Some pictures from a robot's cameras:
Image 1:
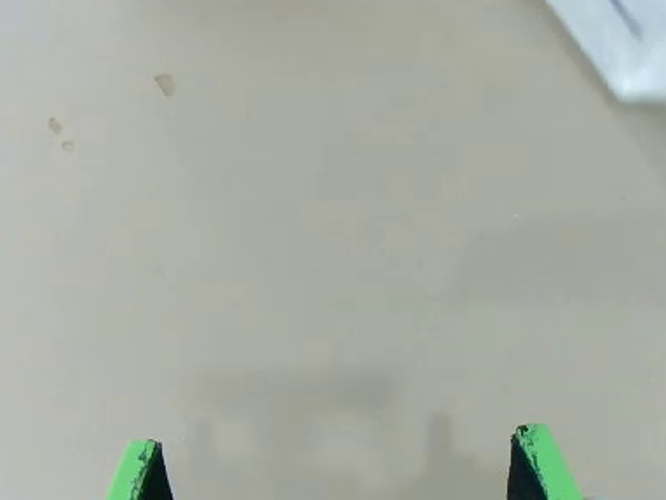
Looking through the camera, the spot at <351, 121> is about 0.263 meters away.
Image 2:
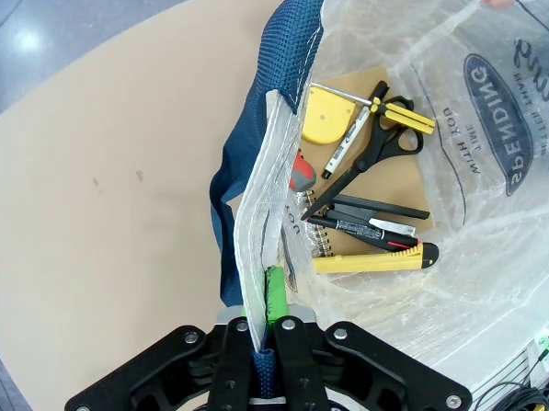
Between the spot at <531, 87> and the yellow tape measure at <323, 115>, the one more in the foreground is the spot at <531, 87>.
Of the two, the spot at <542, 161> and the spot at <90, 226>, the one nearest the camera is the spot at <542, 161>.
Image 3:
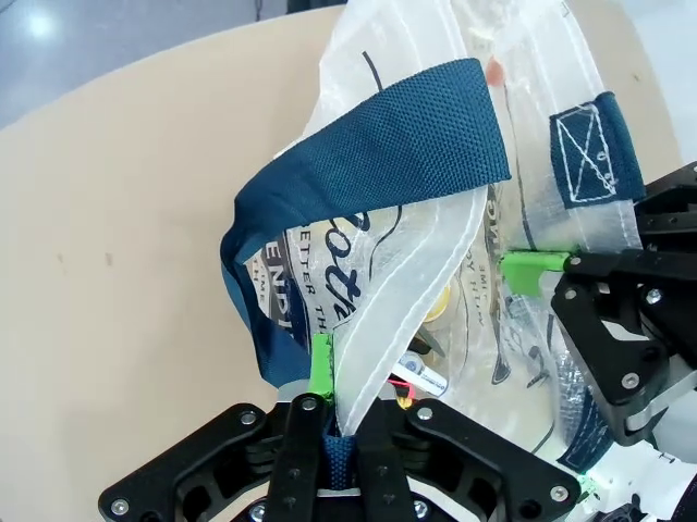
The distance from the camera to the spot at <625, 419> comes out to 0.082 meters.
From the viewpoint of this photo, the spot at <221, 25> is 1.166 meters away.
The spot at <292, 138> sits 0.366 meters from the camera.
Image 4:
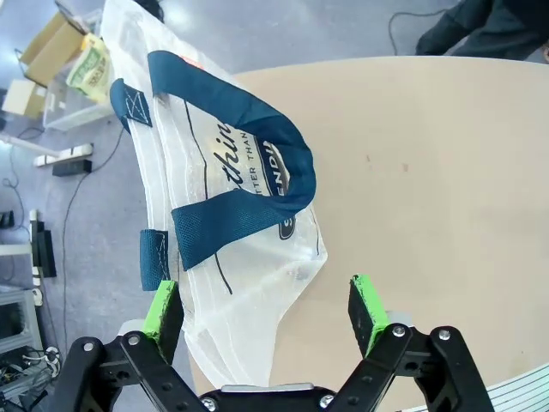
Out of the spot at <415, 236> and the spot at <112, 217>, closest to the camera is the spot at <415, 236>.
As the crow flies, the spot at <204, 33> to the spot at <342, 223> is 1.471 meters.
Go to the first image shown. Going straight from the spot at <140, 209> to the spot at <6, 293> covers 0.080 meters.
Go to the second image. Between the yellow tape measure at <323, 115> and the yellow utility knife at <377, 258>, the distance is 0.165 meters.
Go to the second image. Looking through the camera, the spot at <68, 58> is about 1.197 meters away.
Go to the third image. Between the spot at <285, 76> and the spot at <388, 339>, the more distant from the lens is the spot at <285, 76>.
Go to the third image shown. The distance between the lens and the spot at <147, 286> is 0.348 meters.
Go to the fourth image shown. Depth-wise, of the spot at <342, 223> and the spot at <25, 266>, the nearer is the spot at <342, 223>.
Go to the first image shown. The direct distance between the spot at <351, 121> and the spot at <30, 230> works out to 0.157 meters.
